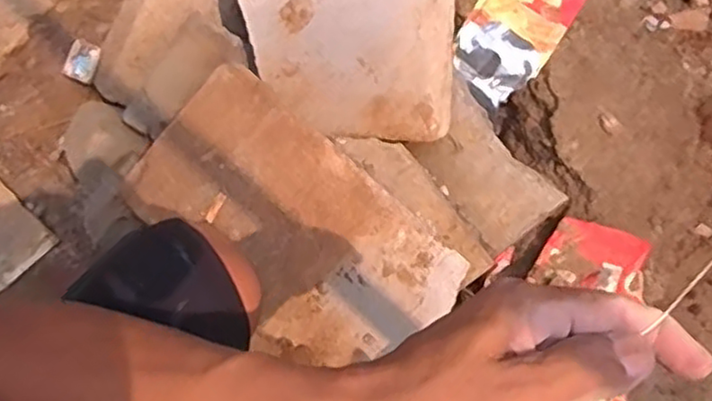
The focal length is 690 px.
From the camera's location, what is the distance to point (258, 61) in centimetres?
80.2

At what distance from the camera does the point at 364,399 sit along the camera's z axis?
11.18 inches

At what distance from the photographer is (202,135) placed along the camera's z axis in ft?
2.450

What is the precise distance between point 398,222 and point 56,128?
19.16 inches

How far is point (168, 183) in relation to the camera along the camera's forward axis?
0.742 m

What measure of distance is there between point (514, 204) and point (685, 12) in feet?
1.143

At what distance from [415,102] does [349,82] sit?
0.078 meters

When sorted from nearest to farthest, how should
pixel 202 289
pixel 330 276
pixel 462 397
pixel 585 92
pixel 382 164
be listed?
pixel 462 397
pixel 202 289
pixel 330 276
pixel 382 164
pixel 585 92

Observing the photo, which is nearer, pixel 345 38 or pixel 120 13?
pixel 345 38

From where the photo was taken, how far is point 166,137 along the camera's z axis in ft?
2.455

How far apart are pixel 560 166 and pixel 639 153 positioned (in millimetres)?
97

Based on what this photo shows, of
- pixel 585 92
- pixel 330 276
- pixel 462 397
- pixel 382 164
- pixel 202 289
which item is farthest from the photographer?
pixel 585 92

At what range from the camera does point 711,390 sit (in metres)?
0.774

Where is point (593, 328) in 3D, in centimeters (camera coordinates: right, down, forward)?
(10.3, 5.6, 29.9)

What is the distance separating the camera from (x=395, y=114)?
76.4cm

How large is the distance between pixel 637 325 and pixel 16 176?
753 mm

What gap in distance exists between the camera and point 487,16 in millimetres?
887

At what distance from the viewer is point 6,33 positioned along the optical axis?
860 mm

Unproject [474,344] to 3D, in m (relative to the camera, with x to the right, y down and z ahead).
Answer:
(0.048, 0.059, 0.281)

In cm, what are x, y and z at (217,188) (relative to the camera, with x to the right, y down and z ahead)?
(-14.8, -1.3, 73.8)

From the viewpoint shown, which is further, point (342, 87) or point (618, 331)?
point (342, 87)

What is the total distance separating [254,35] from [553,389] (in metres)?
0.611

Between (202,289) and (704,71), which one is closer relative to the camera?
(202,289)
